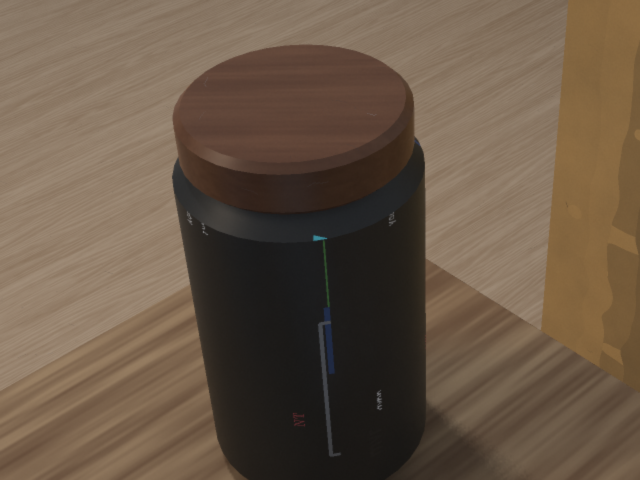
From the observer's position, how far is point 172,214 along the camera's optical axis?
2.007 metres

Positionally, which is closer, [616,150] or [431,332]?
[431,332]

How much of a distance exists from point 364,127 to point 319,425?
8.8cm

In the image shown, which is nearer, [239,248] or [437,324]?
[239,248]

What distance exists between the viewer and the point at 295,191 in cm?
25.9

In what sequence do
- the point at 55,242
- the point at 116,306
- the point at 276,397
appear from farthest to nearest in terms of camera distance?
1. the point at 55,242
2. the point at 116,306
3. the point at 276,397

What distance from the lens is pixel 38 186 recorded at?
82.86 inches

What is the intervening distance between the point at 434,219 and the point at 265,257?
169.1cm

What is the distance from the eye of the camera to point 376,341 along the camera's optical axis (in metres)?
0.293

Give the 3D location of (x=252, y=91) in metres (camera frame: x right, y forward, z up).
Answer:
(-0.017, 0.283, 0.038)

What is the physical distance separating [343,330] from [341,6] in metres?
2.410

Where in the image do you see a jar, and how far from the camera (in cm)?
(306, 260), 26.9 cm

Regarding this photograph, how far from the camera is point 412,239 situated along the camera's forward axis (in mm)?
286

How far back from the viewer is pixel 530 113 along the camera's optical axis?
2.200m

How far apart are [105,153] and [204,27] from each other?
0.539m

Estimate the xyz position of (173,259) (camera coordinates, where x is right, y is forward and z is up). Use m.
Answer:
(-0.252, 1.903, -0.034)

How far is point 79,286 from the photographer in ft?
6.106

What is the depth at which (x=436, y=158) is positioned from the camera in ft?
6.876
